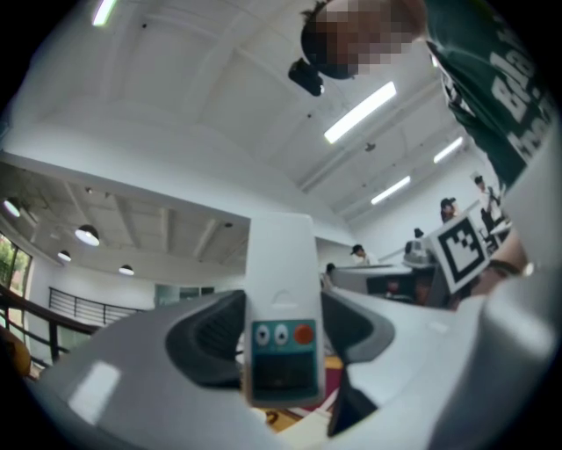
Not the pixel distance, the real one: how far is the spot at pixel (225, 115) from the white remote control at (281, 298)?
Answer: 264 centimetres
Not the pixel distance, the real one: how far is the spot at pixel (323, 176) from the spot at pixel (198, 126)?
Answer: 276 centimetres
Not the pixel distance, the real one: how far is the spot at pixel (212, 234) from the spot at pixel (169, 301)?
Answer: 385 centimetres
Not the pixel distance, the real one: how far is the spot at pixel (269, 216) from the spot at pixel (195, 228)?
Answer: 489 centimetres
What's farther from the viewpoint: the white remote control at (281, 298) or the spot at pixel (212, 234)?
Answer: the spot at pixel (212, 234)
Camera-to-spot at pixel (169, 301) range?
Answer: 425 centimetres
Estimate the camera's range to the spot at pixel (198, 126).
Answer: 170 centimetres
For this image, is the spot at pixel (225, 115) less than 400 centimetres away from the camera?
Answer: yes
